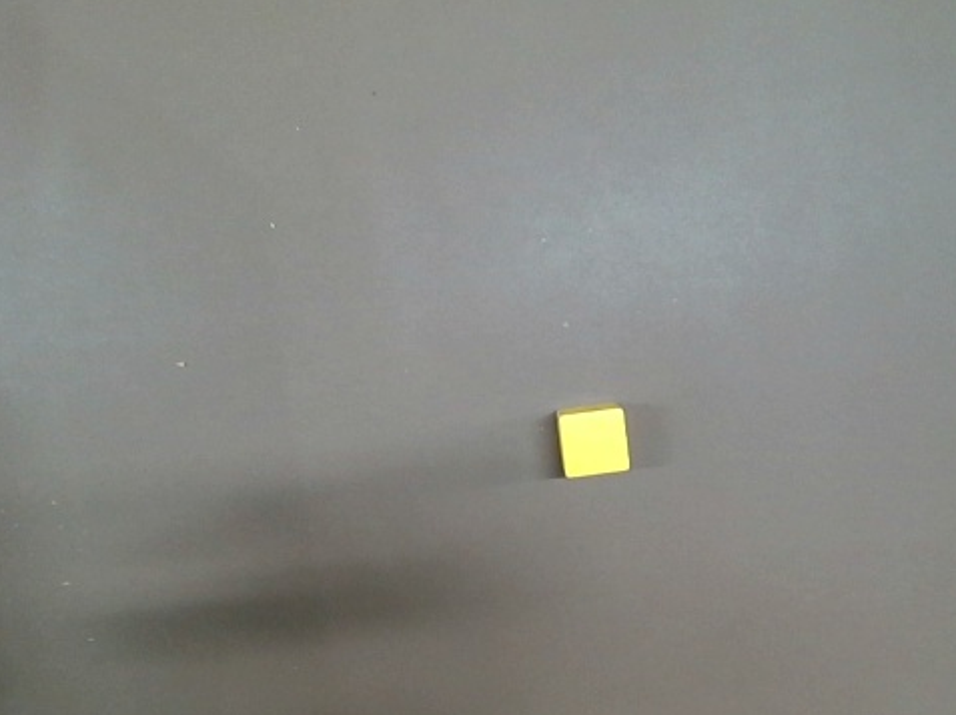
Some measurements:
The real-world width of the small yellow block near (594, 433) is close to 0.050 m.
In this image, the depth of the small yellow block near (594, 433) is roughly 0.612 m.
